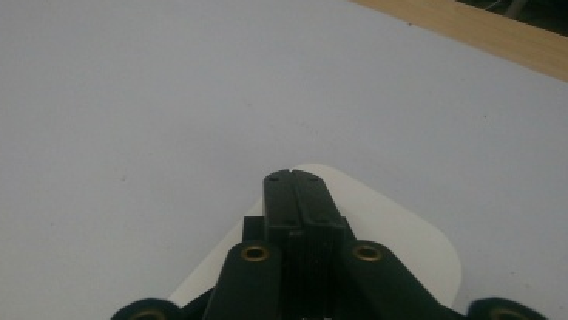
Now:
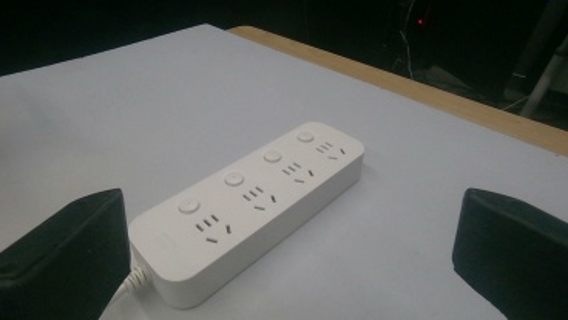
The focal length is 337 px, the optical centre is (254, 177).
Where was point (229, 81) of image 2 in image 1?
[120, 22]
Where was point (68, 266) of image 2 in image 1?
on the gripper
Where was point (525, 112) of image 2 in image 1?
[512, 12]
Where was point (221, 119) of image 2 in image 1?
[97, 130]
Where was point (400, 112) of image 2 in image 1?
[459, 77]
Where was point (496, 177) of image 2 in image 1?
out of view
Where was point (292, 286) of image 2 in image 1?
out of view
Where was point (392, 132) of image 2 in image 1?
[458, 132]
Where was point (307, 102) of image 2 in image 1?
[279, 66]
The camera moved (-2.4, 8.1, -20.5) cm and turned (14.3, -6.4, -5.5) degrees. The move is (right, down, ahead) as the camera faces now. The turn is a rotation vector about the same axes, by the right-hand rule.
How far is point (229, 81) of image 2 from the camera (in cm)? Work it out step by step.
Same point in image 1: (120, 22)
Lens distortion: small
With the camera's turn undone = (120, 22) rotated by (-14.3, 6.4, 5.5) degrees = (180, 110)
Parallax in x = 180 - 229 = -49 px
Pixels from centre = 180 - 254 = -74 px
Depth = (focal length * move right - pixels from centre * move ahead) / parallax = (337 * (-2.4) - (-74) * (-20.5)) / (-49) = (-808.8 - 1517) / (-49) = -2325.8 / (-49) = 47.5 cm
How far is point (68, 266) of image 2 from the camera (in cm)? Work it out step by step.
Same point in image 1: it moves with the camera, so can't triangulate
Estimated depth ~ 6.5 cm
